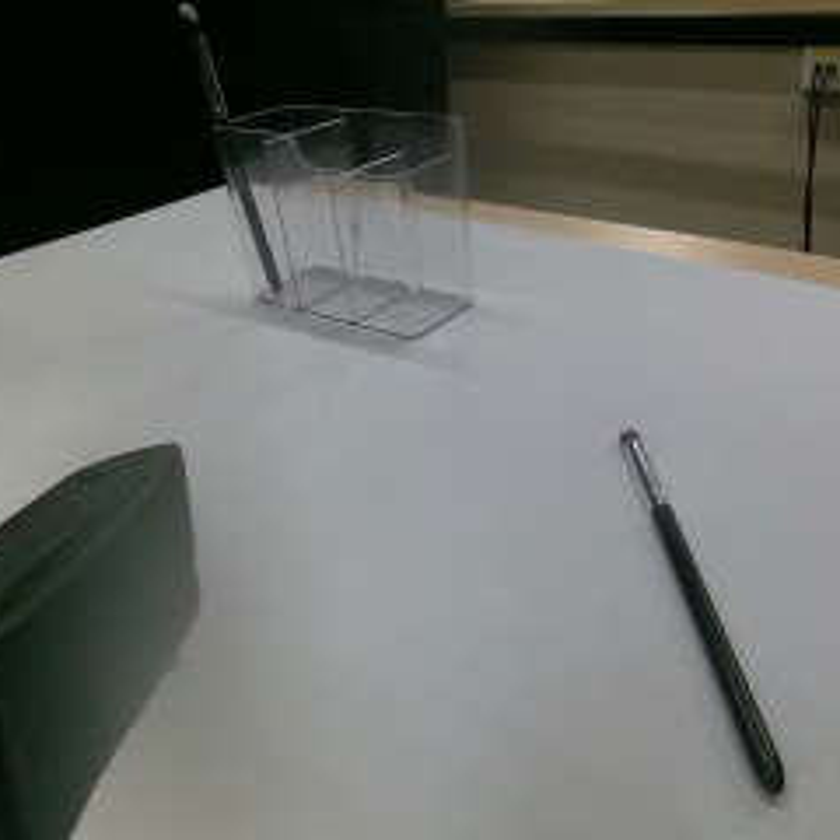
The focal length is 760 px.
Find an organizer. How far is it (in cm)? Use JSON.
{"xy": [348, 183], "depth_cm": 36.3}
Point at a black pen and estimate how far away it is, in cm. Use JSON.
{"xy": [757, 743], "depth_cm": 18.2}
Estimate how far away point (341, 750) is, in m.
0.19
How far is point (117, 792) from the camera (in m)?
0.19
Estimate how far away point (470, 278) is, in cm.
42.1
